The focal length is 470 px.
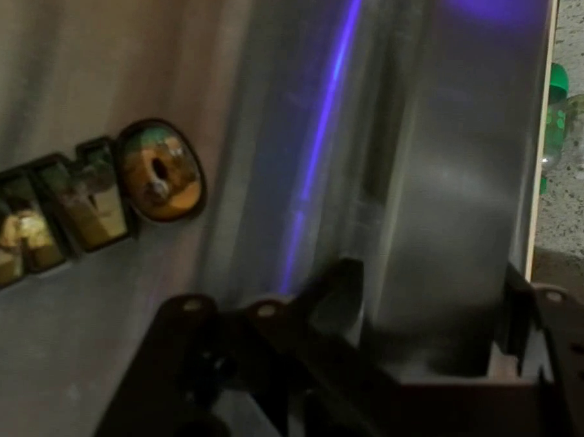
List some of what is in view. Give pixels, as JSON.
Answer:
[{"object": "dull metal band", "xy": [447, 182]}]

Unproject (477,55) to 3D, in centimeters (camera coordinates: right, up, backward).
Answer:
(5.4, 4.7, -13.5)

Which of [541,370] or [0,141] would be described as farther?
[0,141]

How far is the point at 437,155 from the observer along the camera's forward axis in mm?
130

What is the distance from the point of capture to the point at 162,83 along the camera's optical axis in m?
0.164

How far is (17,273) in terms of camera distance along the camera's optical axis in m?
0.144

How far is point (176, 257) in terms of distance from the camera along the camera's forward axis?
15.8 centimetres

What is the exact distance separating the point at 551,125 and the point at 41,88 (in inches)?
38.07

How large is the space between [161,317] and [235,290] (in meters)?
0.044

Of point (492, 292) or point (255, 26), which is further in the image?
point (255, 26)

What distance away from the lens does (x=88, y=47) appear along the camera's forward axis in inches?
6.36

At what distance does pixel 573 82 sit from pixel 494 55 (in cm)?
103.8

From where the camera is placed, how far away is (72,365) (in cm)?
14.7

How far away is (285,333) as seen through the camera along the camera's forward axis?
0.110m

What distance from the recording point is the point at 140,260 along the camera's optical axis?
156 mm

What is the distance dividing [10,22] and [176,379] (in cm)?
13.2

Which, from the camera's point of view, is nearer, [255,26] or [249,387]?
[249,387]

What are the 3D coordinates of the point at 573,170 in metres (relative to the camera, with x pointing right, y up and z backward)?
(0.648, 0.112, -1.056)
